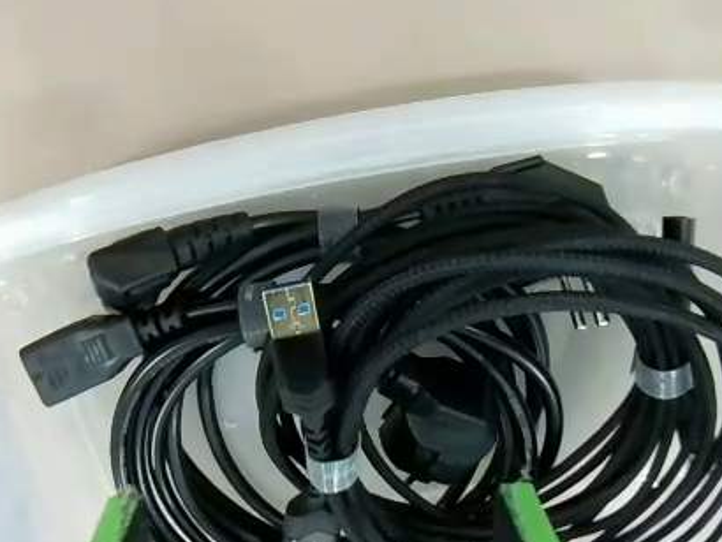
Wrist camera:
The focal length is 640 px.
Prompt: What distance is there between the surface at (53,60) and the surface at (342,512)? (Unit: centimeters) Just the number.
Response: 19

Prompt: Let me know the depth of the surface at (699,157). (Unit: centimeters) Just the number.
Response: 22

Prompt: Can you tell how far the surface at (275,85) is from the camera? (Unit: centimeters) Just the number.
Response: 22

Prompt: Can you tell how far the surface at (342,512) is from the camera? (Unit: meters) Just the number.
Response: 0.18

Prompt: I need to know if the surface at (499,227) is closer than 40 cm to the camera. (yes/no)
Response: Yes

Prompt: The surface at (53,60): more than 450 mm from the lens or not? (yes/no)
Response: No

